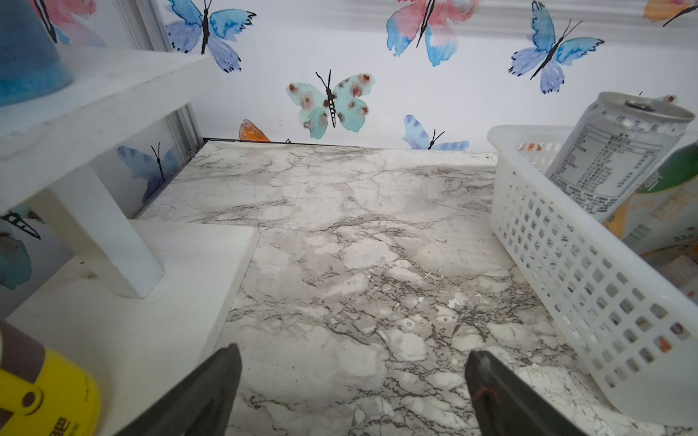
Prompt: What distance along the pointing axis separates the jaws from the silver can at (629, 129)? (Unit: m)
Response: 0.11 m

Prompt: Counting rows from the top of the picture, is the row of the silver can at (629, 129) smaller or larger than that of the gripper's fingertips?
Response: smaller

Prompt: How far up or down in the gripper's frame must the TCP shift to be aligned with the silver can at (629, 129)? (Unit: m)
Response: 0.07 m up

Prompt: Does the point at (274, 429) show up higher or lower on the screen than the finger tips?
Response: lower

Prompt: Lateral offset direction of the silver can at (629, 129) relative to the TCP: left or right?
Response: right

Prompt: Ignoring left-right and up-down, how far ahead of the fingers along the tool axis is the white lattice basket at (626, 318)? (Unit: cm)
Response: 4 cm

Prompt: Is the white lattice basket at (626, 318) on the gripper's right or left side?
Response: right

